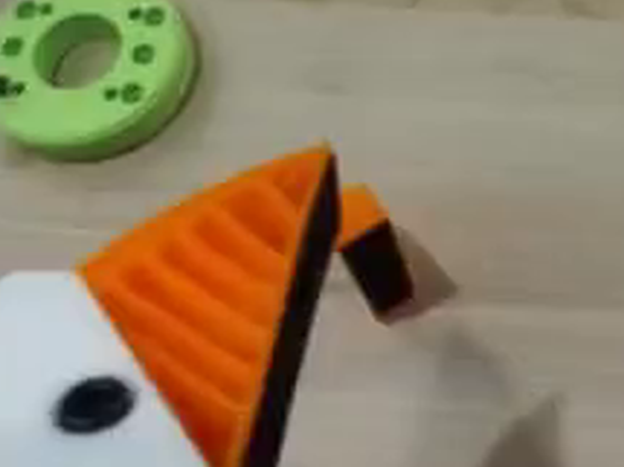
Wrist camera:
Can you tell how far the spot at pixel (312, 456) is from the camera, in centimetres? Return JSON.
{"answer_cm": 42.0}
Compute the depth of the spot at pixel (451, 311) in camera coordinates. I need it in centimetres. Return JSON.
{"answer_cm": 42.7}
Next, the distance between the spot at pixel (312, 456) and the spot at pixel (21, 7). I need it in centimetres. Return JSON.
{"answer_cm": 23.8}
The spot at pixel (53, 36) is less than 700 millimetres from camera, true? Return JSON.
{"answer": true}
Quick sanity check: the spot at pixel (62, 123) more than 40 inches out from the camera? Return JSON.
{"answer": false}
